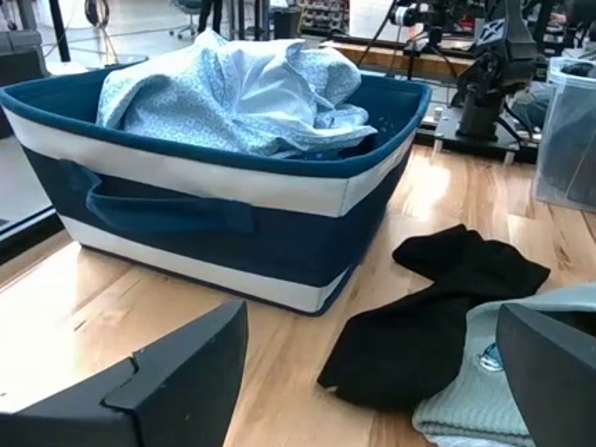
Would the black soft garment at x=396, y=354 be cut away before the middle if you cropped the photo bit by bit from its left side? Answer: No.
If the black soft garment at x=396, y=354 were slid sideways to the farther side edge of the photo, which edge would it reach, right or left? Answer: Left.
